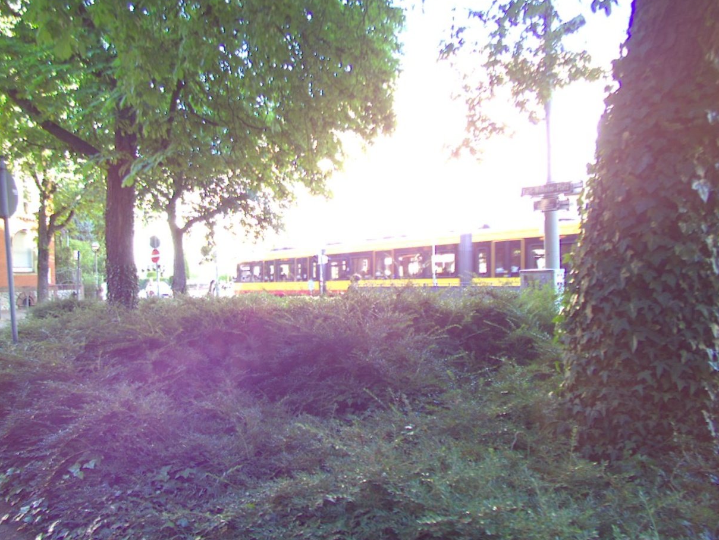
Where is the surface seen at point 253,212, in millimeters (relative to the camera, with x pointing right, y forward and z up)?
(-4172, 22984, 2181)

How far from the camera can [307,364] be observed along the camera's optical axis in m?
5.80

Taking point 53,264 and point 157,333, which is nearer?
point 157,333

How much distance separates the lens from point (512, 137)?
34.2ft

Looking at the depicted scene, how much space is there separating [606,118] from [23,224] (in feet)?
115

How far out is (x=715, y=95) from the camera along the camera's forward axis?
327cm

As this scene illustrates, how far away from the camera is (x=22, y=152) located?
15.7 metres

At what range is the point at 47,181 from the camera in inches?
1113

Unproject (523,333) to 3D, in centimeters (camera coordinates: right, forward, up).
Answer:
(157, 610, -60)

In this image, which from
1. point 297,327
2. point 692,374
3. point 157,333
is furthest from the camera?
point 297,327

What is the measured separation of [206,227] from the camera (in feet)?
74.1

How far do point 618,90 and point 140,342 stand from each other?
3951mm

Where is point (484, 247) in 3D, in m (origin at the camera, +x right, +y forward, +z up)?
(5.40, 27.13, 0.93)

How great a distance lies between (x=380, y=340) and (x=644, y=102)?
2.68 meters

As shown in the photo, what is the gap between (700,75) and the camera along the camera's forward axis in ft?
10.7

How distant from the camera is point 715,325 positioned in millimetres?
3226

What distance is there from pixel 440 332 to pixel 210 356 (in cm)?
244

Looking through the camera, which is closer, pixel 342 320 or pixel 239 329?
pixel 342 320

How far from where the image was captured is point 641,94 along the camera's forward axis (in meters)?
3.43

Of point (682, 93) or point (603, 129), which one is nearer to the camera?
point (682, 93)

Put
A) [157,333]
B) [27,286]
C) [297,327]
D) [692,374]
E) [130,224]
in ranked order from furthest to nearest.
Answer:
[27,286] → [130,224] → [297,327] → [157,333] → [692,374]

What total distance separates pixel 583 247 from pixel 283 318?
10.0 ft

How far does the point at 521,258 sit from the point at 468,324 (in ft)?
66.1
